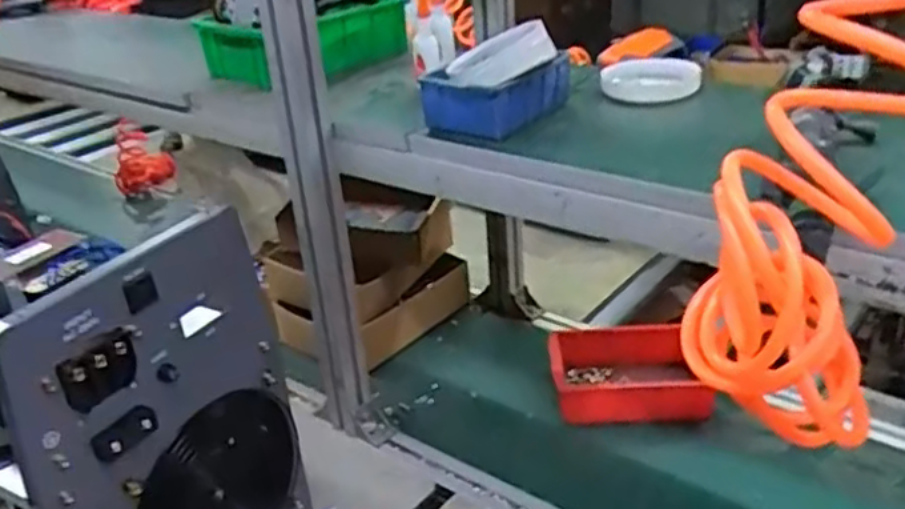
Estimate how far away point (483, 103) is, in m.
0.79
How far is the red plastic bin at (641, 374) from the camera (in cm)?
103.5
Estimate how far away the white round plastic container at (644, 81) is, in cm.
87.3
